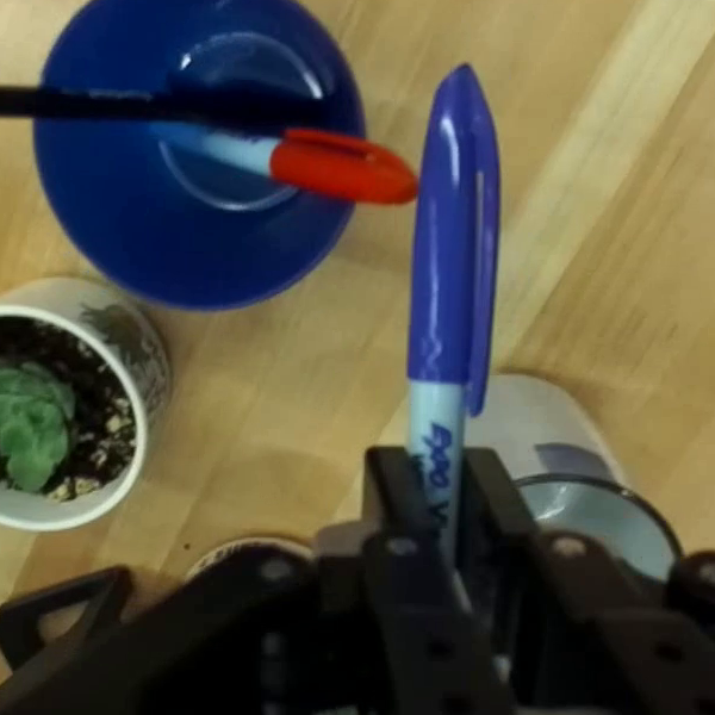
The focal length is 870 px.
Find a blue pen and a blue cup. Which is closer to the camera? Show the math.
Blue pen: at (457, 188), depth ≈ 14.4 cm
Blue cup: at (203, 236), depth ≈ 24.8 cm
Comparison: 14.4 < 24.8
Answer: blue pen
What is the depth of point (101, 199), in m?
0.231
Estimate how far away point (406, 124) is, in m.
0.298
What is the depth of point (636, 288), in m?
0.310
